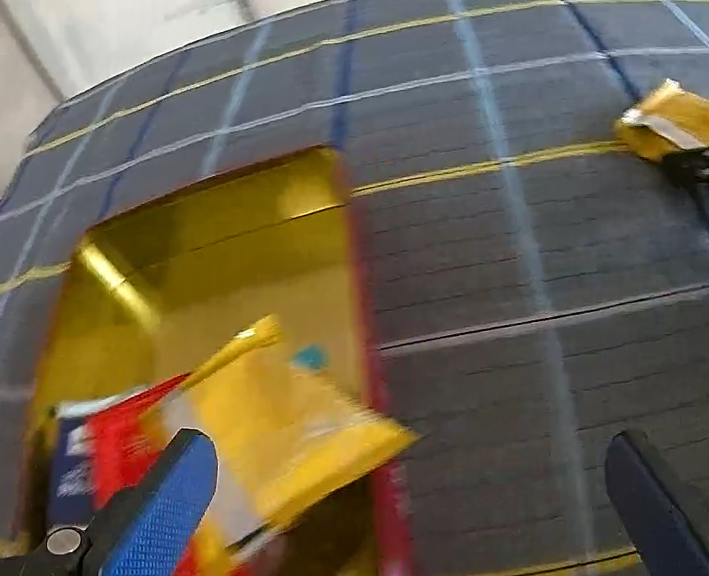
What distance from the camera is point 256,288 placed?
27.8 cm

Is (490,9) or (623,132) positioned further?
(490,9)

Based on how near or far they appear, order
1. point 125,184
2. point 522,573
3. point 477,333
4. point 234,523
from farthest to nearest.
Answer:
point 125,184 > point 477,333 > point 522,573 > point 234,523

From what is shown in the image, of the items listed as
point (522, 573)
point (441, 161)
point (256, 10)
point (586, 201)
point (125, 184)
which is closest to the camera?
point (522, 573)

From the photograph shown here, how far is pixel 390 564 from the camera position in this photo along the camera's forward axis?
13.3 centimetres

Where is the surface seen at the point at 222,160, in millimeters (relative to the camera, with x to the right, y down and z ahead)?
(-101, -96, 366)

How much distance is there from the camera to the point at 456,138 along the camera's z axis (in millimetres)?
303

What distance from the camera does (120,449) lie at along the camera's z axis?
0.19 m

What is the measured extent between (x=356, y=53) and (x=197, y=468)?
392 mm

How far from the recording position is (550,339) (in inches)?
8.27

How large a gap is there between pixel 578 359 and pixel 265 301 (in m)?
0.16

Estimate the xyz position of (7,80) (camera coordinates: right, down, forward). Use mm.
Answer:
(-858, -496, 940)

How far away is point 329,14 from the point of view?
0.48m

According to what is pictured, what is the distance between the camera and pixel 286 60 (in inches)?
17.27

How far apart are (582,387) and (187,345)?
0.20 metres

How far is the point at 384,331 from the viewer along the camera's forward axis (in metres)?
0.24

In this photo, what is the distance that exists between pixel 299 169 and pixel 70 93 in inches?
42.07

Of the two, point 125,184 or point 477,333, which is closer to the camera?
point 477,333

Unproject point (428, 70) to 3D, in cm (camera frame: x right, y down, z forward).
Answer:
(5.4, -16.8, 36.1)

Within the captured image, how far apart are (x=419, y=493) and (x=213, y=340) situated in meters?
0.14

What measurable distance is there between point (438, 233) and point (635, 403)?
0.437ft

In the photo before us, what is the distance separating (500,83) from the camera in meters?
0.33

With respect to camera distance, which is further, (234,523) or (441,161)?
(441,161)
